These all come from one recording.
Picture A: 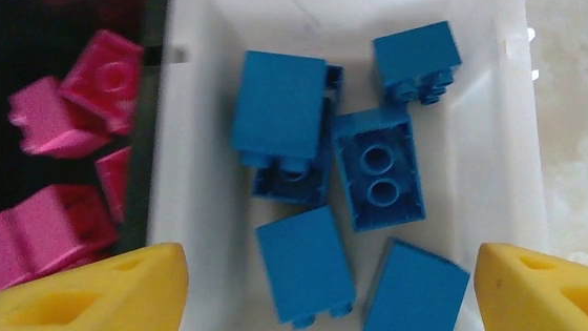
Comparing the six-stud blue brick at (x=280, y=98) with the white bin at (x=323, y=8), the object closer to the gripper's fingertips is the six-stud blue brick.
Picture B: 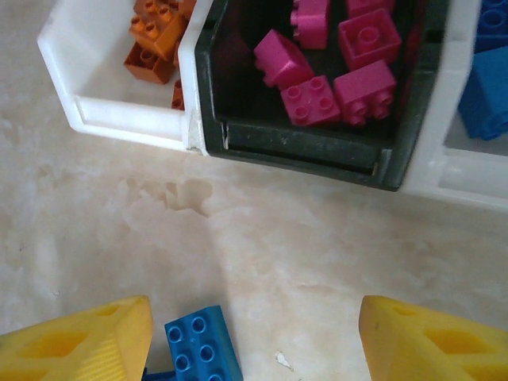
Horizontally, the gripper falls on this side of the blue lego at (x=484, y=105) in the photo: left
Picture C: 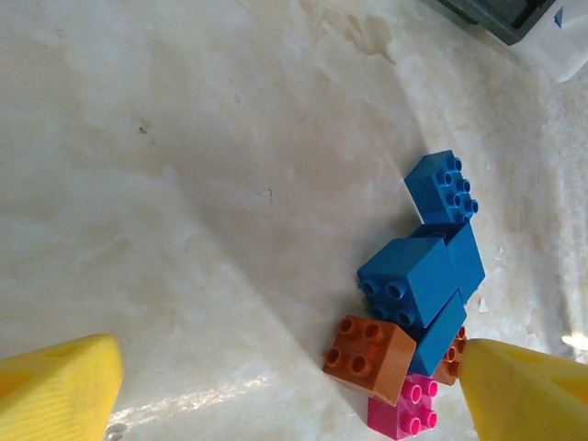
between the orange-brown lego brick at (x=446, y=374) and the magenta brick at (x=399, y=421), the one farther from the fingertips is the orange-brown lego brick.
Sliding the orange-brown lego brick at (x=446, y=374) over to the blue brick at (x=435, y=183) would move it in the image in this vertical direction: up.
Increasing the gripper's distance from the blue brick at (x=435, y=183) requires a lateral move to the left.
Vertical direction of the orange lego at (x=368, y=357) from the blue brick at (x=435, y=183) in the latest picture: down
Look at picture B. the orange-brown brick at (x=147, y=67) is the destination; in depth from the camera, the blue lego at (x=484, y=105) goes farther
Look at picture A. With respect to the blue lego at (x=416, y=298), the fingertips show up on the left side of the frame.
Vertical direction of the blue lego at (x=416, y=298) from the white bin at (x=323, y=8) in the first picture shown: down
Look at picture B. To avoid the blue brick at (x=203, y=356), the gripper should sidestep right.
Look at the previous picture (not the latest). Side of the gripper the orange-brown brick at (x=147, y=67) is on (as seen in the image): left
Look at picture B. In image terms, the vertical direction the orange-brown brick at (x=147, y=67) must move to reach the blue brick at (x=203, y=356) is down.
